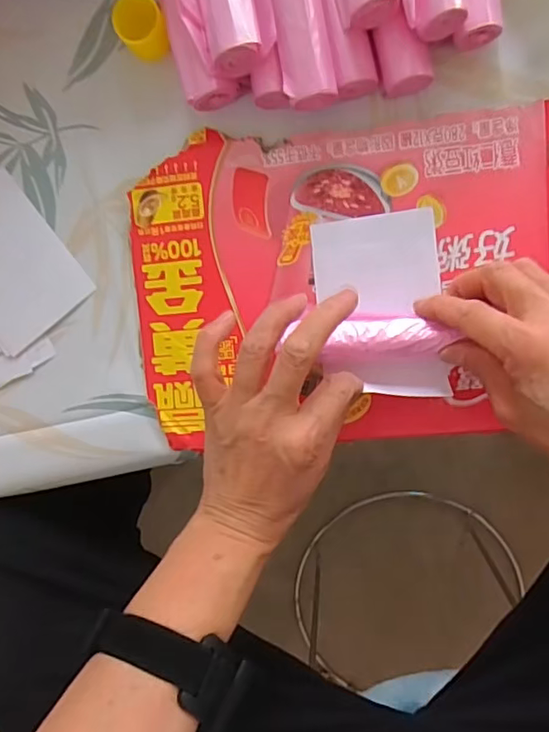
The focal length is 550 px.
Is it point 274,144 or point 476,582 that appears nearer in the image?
point 274,144

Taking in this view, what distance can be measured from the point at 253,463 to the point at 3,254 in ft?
0.799

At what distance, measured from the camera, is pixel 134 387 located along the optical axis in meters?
0.390

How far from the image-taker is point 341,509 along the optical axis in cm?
85.1

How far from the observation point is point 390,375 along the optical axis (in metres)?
0.365

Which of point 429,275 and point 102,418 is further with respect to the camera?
point 102,418

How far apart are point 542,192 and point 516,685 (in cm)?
31.8

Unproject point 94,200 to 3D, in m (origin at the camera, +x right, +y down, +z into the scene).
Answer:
(-0.125, -0.115, 0.385)

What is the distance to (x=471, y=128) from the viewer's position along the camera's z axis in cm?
34.6

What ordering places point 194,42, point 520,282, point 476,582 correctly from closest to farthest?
1. point 520,282
2. point 194,42
3. point 476,582

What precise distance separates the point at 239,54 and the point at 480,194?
17.0cm

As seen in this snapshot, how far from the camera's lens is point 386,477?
0.837 metres

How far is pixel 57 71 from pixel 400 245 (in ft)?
0.853

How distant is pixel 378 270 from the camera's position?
36.1cm

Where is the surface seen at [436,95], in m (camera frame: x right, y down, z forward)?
(0.102, -0.171, 0.354)

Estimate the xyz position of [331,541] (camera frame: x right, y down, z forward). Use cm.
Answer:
(9.0, 27.6, 85.3)

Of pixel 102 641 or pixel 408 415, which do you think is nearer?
pixel 102 641

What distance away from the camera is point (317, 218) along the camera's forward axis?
365 mm

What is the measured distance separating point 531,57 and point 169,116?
0.761ft

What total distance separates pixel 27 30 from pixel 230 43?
0.504 feet

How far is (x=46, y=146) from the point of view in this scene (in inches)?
15.21

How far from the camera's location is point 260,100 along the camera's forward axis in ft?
1.135

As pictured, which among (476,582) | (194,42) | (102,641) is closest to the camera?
(102,641)
